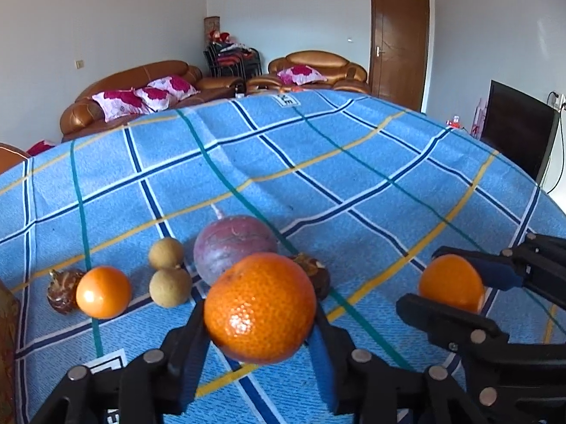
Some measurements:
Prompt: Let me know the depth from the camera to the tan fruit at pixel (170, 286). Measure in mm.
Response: 156 millimeters.

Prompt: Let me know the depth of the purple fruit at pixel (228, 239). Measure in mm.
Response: 148 millimeters.

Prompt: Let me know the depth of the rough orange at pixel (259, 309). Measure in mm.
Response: 88 millimeters.

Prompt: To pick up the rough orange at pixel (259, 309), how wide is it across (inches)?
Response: 1.6 inches.

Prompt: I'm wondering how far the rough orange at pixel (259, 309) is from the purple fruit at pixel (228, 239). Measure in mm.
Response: 67 millimeters.

